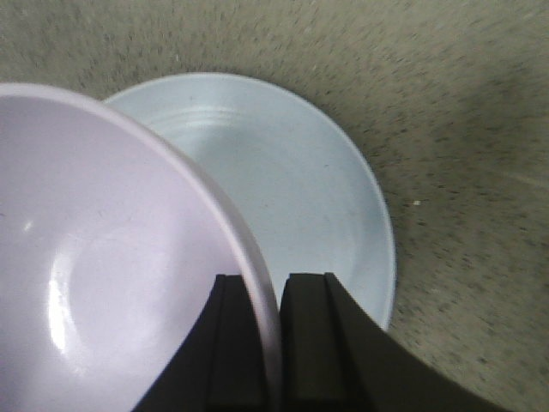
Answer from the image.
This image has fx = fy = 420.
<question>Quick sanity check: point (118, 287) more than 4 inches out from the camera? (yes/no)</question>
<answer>yes</answer>
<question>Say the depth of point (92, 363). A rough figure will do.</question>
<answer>about 6 inches</answer>
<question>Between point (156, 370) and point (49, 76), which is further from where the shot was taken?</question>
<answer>point (49, 76)</answer>
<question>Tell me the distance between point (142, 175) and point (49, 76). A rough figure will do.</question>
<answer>about 9 inches</answer>
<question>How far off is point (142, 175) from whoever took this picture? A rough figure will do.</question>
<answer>about 6 inches</answer>
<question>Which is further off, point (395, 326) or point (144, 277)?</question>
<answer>point (395, 326)</answer>
